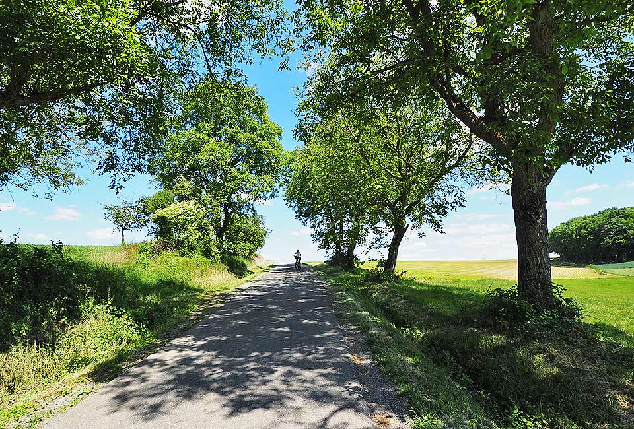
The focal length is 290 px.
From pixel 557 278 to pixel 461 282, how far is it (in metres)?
11.7

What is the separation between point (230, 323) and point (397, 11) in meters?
9.44

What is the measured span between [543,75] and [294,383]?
6692 millimetres

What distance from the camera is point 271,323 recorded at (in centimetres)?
794

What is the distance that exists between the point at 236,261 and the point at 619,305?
2185 cm

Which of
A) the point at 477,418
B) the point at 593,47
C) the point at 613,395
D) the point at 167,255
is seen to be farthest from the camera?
the point at 167,255

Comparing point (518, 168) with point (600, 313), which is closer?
point (518, 168)

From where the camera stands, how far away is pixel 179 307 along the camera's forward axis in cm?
934

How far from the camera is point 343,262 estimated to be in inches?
1096

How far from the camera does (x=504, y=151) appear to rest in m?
6.30

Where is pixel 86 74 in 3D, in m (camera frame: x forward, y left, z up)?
(6.18, 4.86, 2.95)

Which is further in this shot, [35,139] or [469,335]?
[35,139]

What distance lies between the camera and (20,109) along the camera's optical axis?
8102mm

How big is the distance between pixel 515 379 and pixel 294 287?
11.7m

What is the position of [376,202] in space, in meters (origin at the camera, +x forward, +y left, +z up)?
(17.14, -3.45, 0.67)

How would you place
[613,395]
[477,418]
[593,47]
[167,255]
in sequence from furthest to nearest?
[167,255]
[593,47]
[613,395]
[477,418]

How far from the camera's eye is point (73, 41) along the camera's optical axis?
526 cm

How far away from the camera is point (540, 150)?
5.79 metres

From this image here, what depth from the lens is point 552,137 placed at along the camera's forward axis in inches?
245

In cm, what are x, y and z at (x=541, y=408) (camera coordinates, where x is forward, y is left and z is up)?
(422, -323, -280)

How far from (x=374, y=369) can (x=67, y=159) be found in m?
14.4

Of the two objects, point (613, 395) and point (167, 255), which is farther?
point (167, 255)

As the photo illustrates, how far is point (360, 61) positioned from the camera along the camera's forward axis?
891 centimetres
